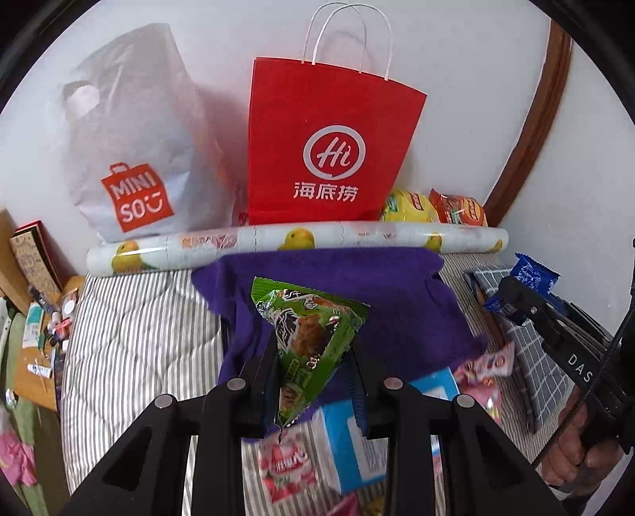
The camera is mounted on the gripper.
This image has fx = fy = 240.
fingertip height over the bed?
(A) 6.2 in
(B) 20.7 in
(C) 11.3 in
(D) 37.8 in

A

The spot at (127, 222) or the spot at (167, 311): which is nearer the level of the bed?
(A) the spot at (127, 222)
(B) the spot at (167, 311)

B

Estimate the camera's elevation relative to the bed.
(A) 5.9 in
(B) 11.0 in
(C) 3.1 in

B

